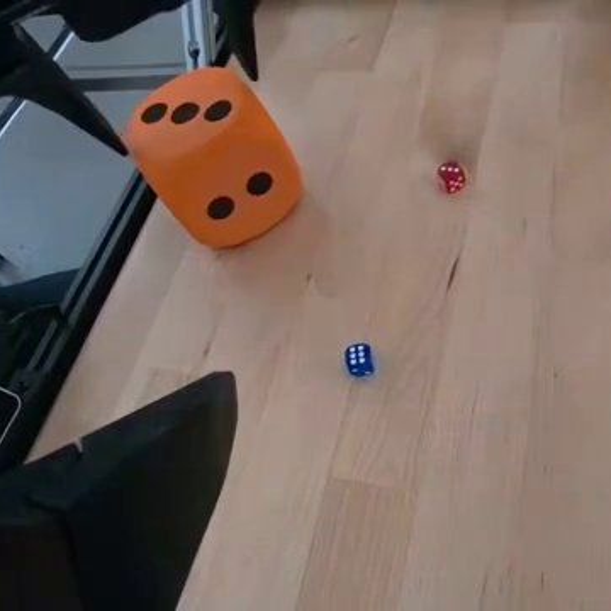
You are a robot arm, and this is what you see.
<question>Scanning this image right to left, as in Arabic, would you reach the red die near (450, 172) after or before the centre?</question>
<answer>Before</answer>
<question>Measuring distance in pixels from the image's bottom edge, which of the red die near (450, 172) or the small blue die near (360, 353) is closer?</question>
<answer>The small blue die</answer>
